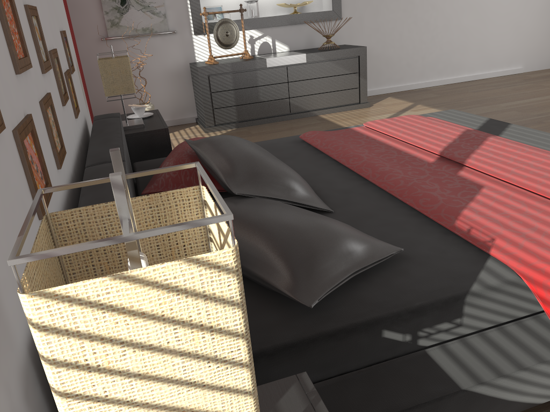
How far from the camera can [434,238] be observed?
1523mm

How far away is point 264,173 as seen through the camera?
170 centimetres

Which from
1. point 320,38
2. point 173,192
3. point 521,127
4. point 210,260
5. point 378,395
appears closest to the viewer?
point 210,260

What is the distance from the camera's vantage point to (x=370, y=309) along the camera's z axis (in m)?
1.20

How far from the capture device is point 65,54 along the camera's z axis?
227 cm

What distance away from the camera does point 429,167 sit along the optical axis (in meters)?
2.07

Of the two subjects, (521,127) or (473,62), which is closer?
(521,127)

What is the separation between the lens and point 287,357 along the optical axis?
3.63 ft

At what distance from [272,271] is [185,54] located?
13.1 ft

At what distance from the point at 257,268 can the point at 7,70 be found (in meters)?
0.75

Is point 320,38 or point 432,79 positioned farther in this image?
point 432,79

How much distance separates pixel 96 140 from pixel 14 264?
1819mm

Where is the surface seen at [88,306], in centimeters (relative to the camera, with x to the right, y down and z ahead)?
(-15, 8, 39)

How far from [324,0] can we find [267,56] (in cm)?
115

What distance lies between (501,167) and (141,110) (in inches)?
90.3

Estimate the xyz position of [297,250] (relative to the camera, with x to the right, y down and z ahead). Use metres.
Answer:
(0.06, 0.12, 1.26)

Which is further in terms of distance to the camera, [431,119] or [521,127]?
[431,119]

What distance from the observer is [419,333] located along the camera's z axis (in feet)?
3.98

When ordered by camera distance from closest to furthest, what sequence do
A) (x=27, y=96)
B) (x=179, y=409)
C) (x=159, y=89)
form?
1. (x=179, y=409)
2. (x=27, y=96)
3. (x=159, y=89)

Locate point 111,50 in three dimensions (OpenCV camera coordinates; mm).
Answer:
(-961, -917, 2809)

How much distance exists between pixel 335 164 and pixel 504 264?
1090 mm

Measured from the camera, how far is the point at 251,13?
4953mm

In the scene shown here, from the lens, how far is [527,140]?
239cm
